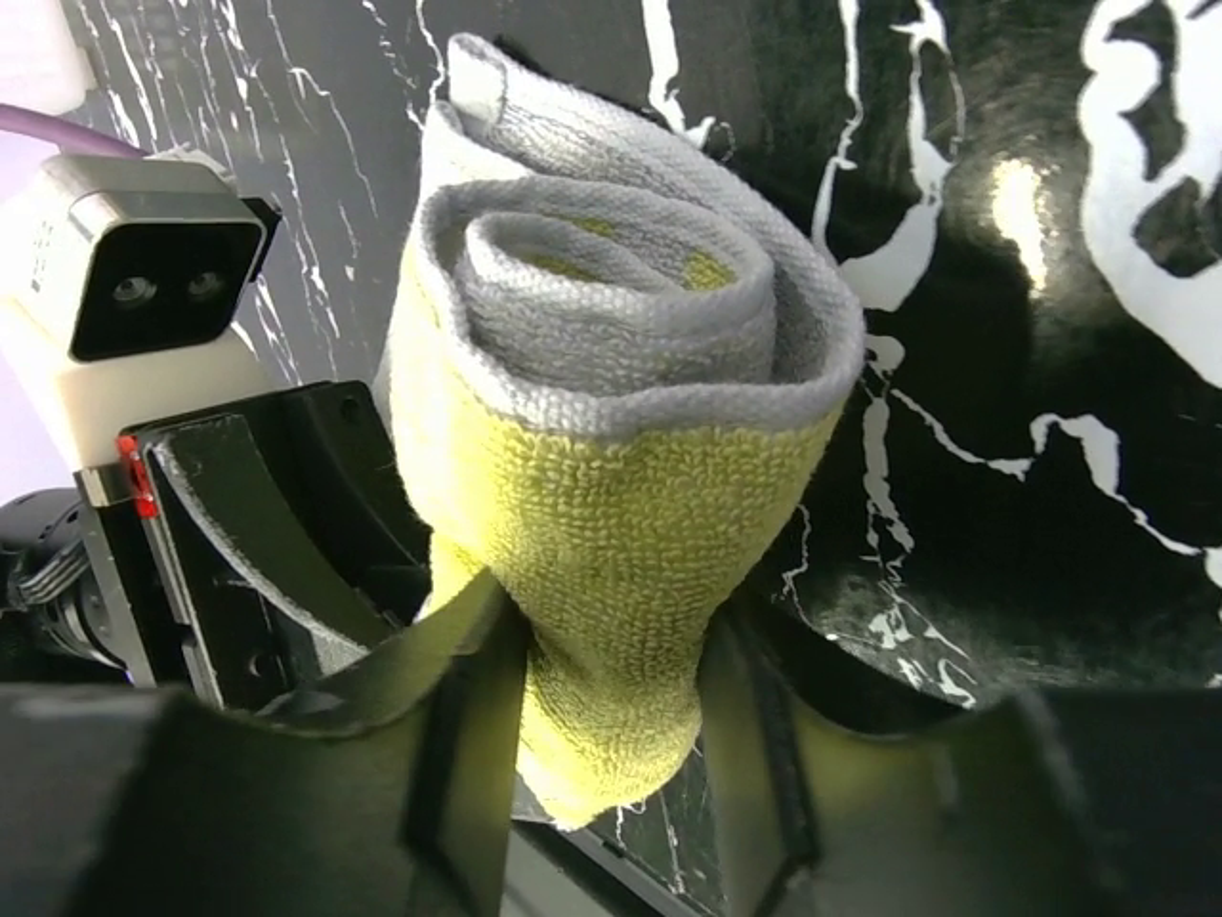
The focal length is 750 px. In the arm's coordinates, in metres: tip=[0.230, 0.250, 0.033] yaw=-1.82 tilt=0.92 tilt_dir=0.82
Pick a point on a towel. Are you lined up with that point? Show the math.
Towel: at (625, 348)
Where the gripper would land, going straight down: (691, 522)
Gap right in the image: about 0.027 m (measured in the arm's xy plane; from this camera angle, the point appears left of the landing spot)
Gap up in the image: about 0.055 m
Image right, in the arm's axes = (cos(yaw), sin(yaw)) = (cos(-1.82), sin(-1.82)) = (-0.247, -0.969)
Image up, in the arm's axes = (-sin(yaw), cos(yaw)) = (0.969, -0.247)
Move = gap right * image right + gap up * image up = 0.027 * (-0.247, -0.969) + 0.055 * (0.969, -0.247) = (0.047, -0.040) m
Target = tip + move = (0.230, 0.250) + (0.047, -0.040) = (0.277, 0.210) m
Distance to move = sqrt(0.047^2 + (-0.040)^2) = 0.062 m
Lined up (within 0.02 m)? 0.062 >= 0.02, so no
